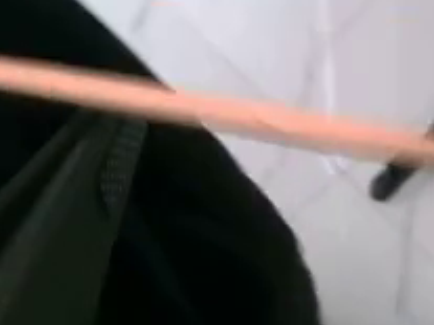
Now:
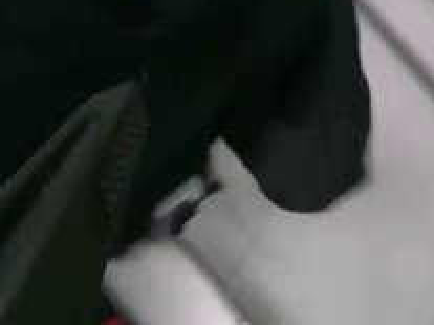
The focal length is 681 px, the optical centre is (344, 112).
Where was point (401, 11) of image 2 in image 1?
out of view
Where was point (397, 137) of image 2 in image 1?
out of view
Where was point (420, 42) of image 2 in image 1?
out of view
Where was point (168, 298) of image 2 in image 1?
out of view
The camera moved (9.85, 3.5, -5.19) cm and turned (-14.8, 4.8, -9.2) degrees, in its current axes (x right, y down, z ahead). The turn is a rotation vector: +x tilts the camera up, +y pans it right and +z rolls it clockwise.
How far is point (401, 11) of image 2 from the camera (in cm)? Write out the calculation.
Same point in image 1: out of view, so can't triangulate
Depth ≈ 128.7 cm
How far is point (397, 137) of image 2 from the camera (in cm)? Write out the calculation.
Same point in image 1: out of view, so can't triangulate
Depth ≈ 120.8 cm
